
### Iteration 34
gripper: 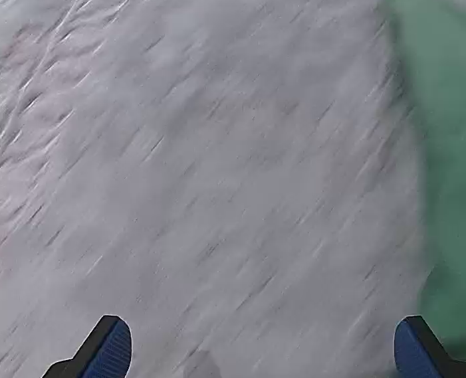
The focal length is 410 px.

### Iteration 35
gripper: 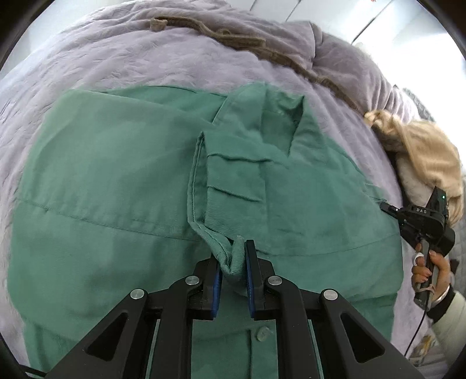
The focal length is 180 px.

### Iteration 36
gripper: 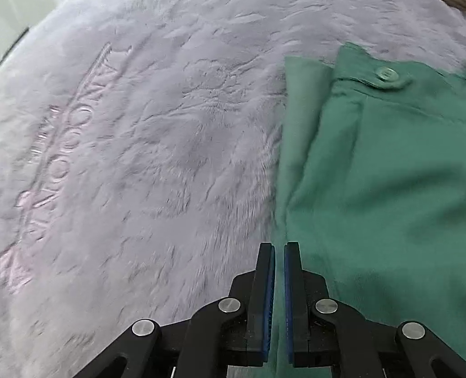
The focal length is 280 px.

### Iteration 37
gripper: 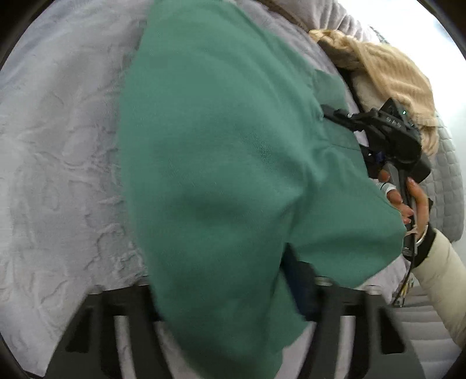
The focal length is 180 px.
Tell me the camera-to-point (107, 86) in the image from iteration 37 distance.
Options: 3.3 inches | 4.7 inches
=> 3.3 inches
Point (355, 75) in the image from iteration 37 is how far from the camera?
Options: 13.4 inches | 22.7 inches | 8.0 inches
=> 13.4 inches
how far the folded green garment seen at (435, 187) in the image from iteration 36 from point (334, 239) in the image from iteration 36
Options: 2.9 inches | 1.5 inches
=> 2.9 inches
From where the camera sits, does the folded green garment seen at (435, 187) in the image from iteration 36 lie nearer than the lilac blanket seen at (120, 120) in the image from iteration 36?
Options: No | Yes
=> Yes
